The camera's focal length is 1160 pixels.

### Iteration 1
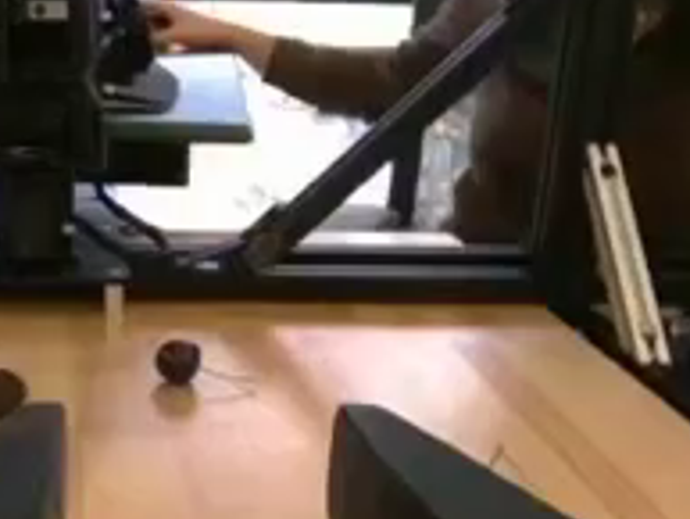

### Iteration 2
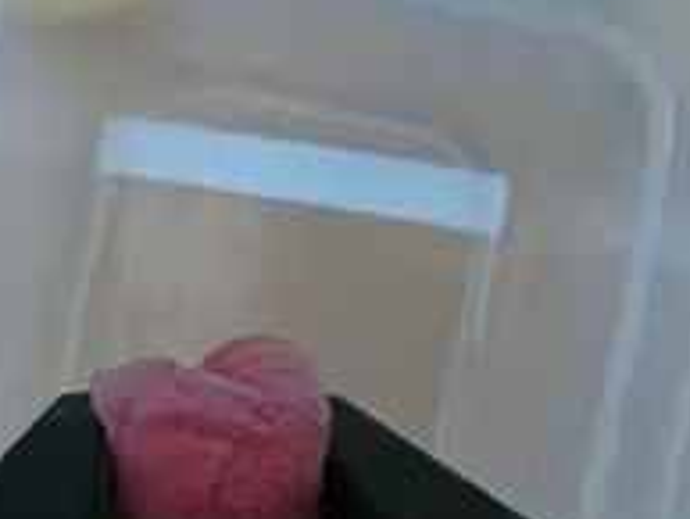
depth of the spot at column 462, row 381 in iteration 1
68.4 cm
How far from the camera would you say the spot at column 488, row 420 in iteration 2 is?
23.6 cm

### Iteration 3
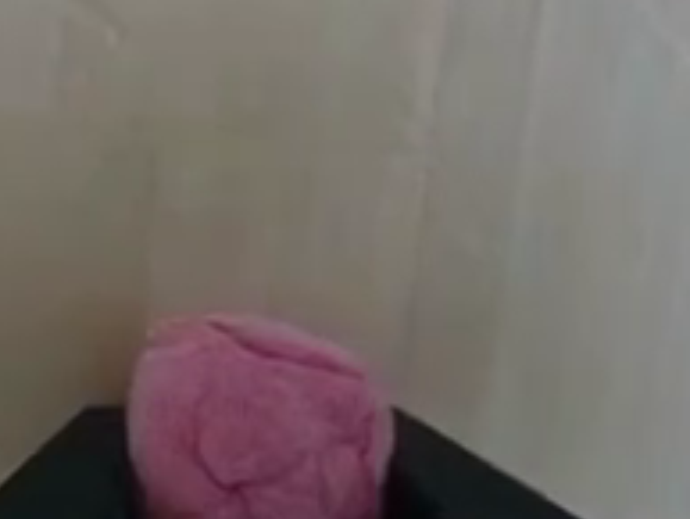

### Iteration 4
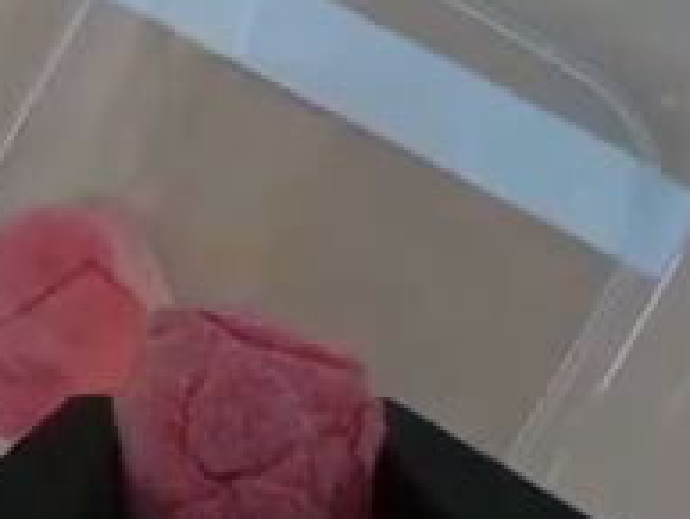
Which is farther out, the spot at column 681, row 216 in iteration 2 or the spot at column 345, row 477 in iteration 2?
the spot at column 681, row 216 in iteration 2
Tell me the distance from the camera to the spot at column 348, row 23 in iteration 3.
10.0 cm

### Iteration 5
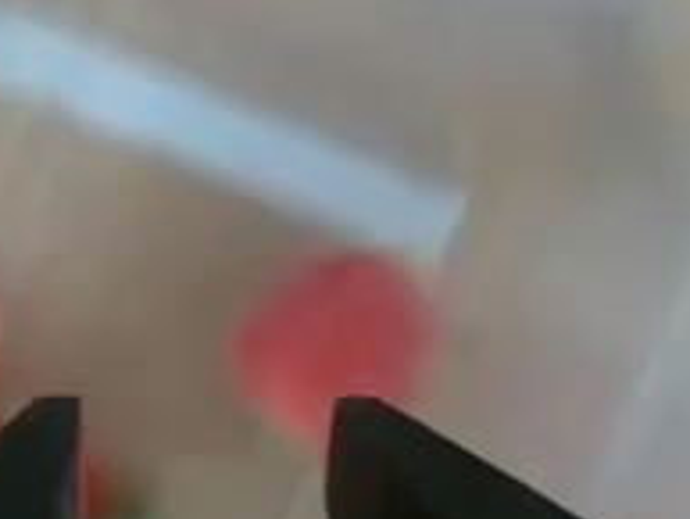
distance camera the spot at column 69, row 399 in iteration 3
9.8 cm
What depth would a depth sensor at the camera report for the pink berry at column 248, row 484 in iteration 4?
8.9 cm
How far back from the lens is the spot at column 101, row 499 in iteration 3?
8.2 cm
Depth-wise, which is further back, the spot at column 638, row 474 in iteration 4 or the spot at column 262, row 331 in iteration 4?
the spot at column 638, row 474 in iteration 4
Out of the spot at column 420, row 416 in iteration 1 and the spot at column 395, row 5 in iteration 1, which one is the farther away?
the spot at column 395, row 5 in iteration 1
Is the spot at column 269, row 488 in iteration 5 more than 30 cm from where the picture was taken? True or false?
false
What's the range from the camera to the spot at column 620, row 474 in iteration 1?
59.3 cm
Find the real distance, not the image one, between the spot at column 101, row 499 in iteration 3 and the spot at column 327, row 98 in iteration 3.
3.9 cm
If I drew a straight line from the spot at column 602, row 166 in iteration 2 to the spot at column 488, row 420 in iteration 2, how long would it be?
5.4 cm
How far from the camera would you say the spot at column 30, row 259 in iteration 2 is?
22.9 cm
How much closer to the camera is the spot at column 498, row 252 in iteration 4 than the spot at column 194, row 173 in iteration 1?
98.8 cm
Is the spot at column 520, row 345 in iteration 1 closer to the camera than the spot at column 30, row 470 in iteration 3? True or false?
false
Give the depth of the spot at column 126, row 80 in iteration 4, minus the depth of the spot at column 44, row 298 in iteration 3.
4.5 cm
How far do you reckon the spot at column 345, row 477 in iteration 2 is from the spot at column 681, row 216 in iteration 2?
16.2 cm
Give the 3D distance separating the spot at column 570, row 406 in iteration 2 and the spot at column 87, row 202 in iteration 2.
10.2 cm
